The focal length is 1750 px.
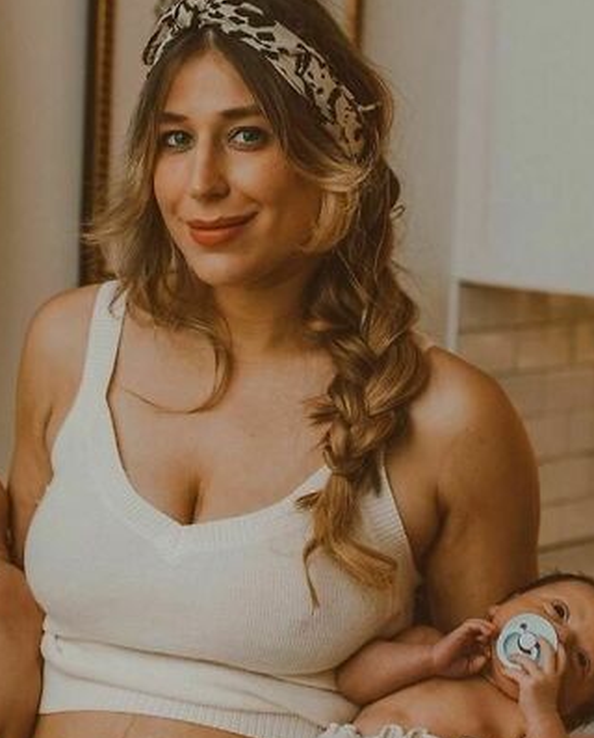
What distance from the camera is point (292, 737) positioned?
1511mm

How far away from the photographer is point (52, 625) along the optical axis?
158cm

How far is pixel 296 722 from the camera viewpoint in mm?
1513

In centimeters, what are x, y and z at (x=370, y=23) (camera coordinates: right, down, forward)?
(12, -57, 290)

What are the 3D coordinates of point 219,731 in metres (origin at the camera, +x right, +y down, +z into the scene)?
(-0.07, 0.31, 1.48)

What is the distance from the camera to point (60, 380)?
5.40 ft

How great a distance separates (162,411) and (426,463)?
0.24 metres

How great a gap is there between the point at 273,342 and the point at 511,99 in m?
1.53

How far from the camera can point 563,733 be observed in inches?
59.5

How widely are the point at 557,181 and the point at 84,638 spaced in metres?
1.63

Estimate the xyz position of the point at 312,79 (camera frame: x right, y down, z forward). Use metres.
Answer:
(0.01, -0.25, 1.52)

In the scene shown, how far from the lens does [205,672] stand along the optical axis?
4.89 ft

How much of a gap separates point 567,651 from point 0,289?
114cm

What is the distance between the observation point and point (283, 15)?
5.05ft

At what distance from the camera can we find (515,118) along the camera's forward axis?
300 centimetres

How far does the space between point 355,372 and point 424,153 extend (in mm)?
1522

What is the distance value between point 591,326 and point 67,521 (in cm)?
203

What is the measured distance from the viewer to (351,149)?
1549mm
